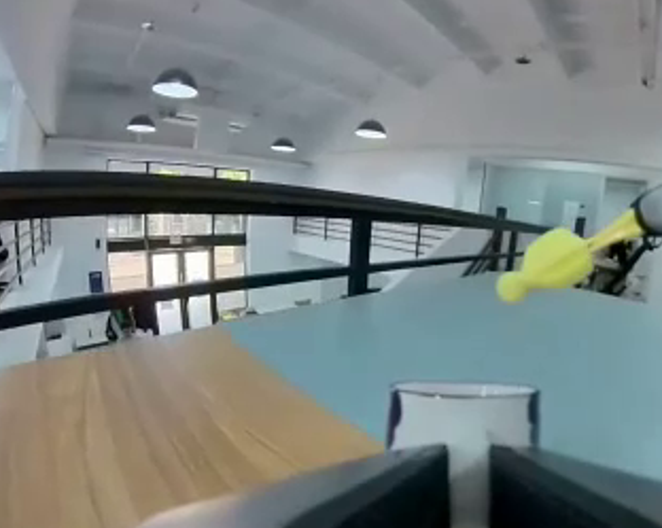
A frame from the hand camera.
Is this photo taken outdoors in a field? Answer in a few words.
No, it's indoors.
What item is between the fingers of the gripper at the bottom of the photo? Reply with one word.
Cup
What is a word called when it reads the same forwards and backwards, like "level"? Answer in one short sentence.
It is called a palindrome.
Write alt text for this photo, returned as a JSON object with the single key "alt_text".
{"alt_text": "A gripper at a white cup over a wood and light blue surface, with a yellow object at right and a black railing overlooking a bright hall with hanging lamps."}
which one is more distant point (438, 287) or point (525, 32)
point (525, 32)
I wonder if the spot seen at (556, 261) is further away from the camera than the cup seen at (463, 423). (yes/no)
Yes.
